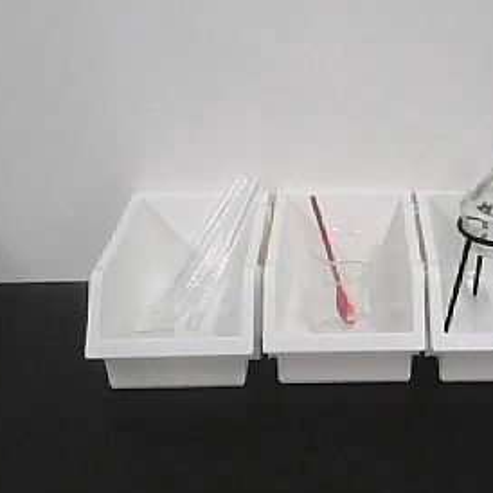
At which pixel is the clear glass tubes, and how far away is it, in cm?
(247, 200), 98.9 cm
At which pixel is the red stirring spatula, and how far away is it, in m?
(346, 303), 0.959 m
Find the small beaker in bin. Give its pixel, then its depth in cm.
(322, 310), 97.0 cm
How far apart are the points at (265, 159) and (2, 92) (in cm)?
29.2
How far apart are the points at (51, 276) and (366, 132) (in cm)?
41.3
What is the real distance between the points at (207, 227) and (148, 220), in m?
0.067
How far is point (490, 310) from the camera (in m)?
0.988
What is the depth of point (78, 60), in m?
0.944
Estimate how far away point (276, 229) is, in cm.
96.1
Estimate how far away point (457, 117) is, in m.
0.984
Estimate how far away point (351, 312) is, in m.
0.957
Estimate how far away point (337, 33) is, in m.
0.942
